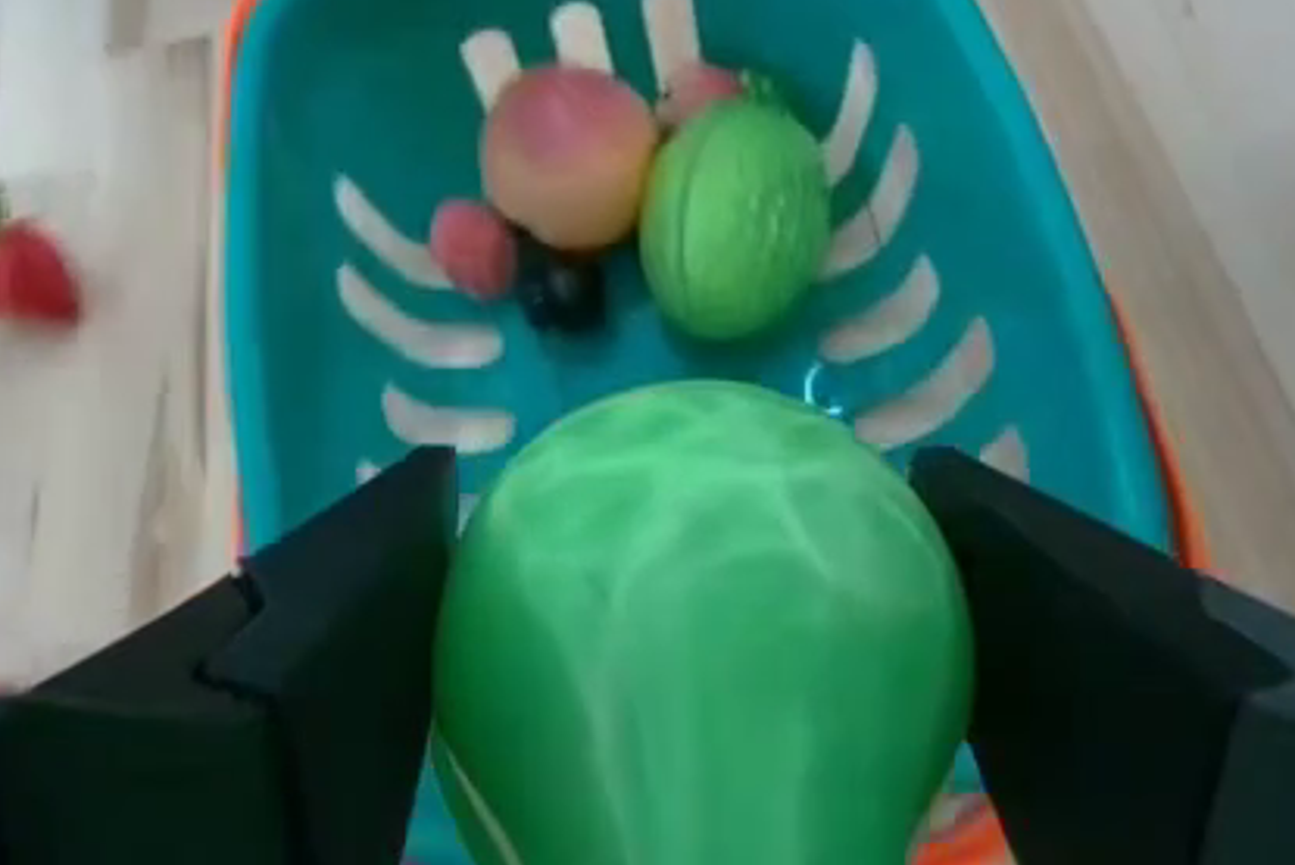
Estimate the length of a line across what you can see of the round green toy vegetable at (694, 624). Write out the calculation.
Actual size: about 4.4 cm
Opposite edges: (438, 624), (965, 624)
Apparent size = 965 - 438 = 527 px
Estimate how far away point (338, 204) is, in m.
0.301
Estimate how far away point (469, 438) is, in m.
0.322
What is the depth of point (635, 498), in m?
0.085
